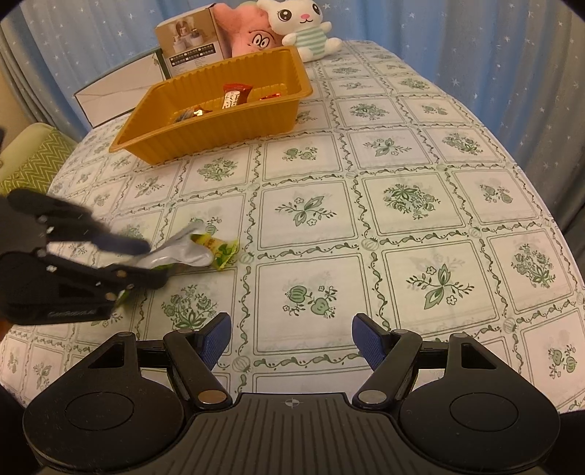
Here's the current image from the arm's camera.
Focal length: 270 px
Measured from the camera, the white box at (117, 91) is 19 inches away.
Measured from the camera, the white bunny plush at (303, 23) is 16 inches away.
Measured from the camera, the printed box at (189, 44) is 17 inches away.
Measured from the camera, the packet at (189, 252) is 9 inches away.
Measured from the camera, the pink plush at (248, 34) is 18 inches away.
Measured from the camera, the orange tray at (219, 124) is 12 inches away.
